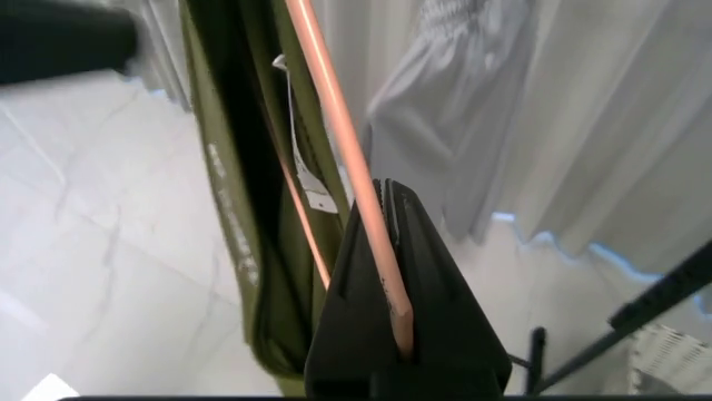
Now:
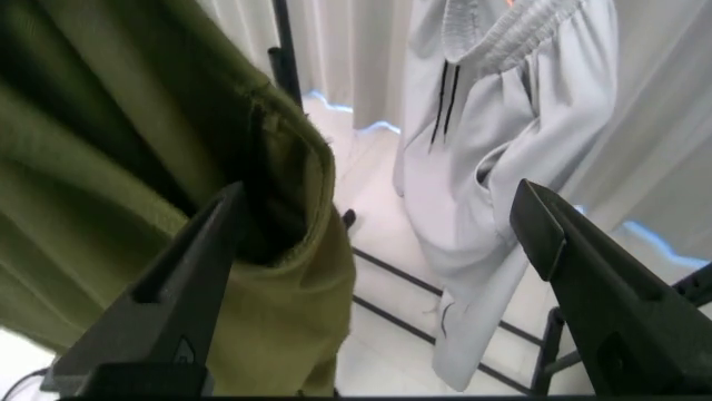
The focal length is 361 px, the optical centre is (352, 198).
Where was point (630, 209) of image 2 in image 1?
[592, 233]
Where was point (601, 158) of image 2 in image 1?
[563, 187]
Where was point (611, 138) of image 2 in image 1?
[569, 169]
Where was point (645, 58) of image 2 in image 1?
[590, 99]
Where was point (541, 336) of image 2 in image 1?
[527, 358]
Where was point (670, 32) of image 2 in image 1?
[607, 78]
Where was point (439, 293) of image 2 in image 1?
hidden
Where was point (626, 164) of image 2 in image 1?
[585, 191]
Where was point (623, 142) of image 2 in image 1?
[580, 172]
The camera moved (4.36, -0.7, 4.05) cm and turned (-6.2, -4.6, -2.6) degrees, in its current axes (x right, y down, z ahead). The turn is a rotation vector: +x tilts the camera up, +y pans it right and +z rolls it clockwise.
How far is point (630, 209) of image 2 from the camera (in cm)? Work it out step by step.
Match in image 1: (592, 233)
Lens distortion: small
Corrected for the turn = (592, 233) rotated by (6.2, 4.6, 2.6) degrees = (633, 207)
Parallax in x = 633 - 630 = 3 px, too small to triangulate
Depth by eye ≈ 109.0 cm
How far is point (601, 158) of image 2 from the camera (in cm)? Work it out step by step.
Match in image 1: (563, 187)
Lens distortion: small
Corrected for the turn = (563, 187) rotated by (6.2, 4.6, 2.6) degrees = (607, 157)
Parallax in x = 607 - 601 = 6 px, too small to triangulate
Depth by eye ≈ 106.0 cm
